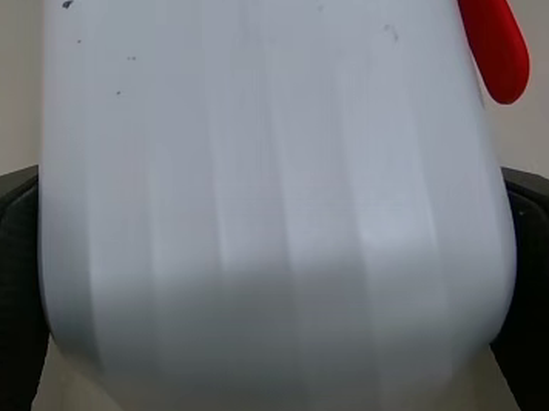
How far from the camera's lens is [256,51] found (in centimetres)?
7.5

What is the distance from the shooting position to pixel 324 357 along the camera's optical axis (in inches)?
2.70

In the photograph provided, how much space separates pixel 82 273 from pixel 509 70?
70mm

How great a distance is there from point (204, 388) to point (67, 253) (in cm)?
2.2

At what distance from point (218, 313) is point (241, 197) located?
0.043 feet

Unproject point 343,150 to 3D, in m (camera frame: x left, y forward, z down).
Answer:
(-0.008, 0.071, -0.007)

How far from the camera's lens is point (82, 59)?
0.078 m

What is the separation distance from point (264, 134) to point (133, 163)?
1.6 centimetres

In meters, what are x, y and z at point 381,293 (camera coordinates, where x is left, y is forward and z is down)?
(-0.011, 0.068, 0.009)

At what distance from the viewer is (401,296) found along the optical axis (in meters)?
0.068

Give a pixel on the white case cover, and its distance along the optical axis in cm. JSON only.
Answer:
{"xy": [267, 163], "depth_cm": 7.0}

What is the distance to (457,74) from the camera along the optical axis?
7.7 cm

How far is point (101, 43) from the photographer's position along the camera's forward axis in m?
0.078

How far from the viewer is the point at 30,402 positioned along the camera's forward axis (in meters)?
0.077

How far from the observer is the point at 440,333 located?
2.79 inches
